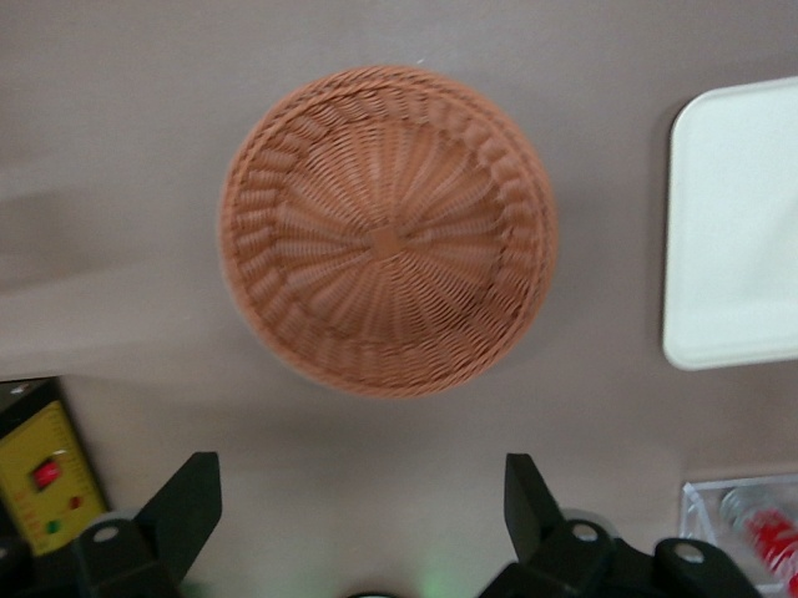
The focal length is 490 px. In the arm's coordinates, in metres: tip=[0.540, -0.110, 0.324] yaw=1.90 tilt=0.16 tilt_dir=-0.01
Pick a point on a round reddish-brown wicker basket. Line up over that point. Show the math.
Round reddish-brown wicker basket: at (389, 231)
Going straight down, the gripper lands at: (405, 256)
Error right in the picture: about -0.014 m
Error up in the picture: about 0.025 m
Picture right, in the arm's axes = (cos(yaw), sin(yaw)) = (cos(1.90), sin(1.90)) = (-0.323, 0.946)
Picture up, in the arm's axes = (-sin(yaw), cos(yaw)) = (-0.946, -0.323)
Move = error right * picture right + error up * picture up = -0.014 * (-0.323, 0.946) + 0.025 * (-0.946, -0.323) = (-0.019, -0.021) m
New position = tip + move = (0.540, -0.110) + (-0.019, -0.021) = (0.521, -0.131) m
Length of the move = sqrt((-0.019)^2 + (-0.021)^2) = 0.028 m
Lined up before moving (within 0.02 m)? 0.028 >= 0.02, so no
